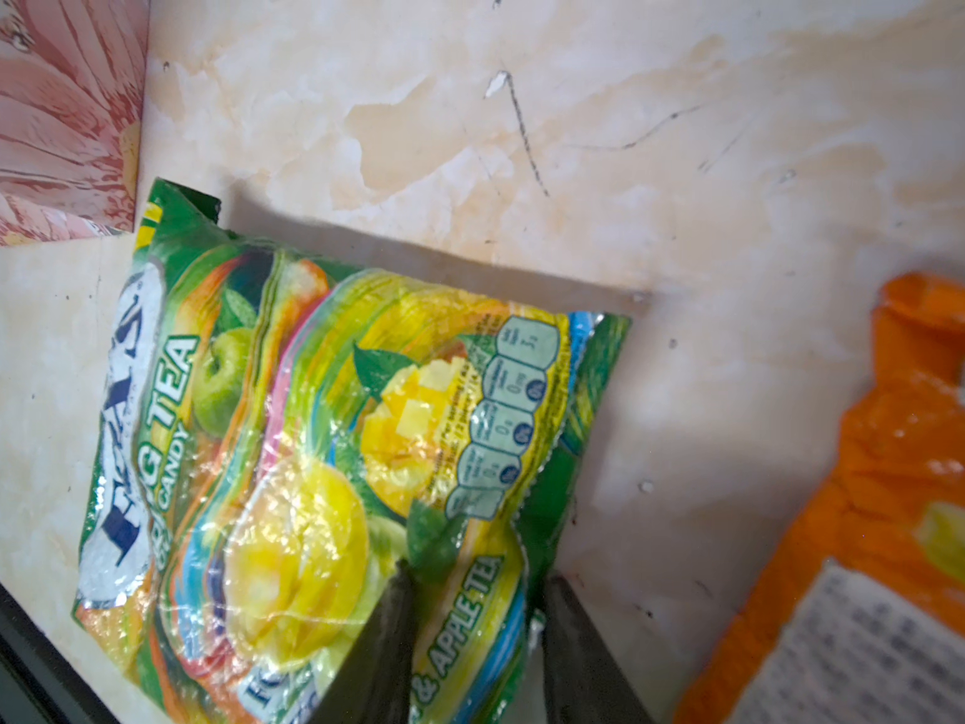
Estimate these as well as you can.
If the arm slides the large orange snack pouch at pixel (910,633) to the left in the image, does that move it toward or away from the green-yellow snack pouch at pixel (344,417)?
toward

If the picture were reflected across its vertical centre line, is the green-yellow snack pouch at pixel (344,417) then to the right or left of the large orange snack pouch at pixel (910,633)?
right

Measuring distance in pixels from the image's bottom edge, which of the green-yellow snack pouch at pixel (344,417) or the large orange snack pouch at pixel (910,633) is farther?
the green-yellow snack pouch

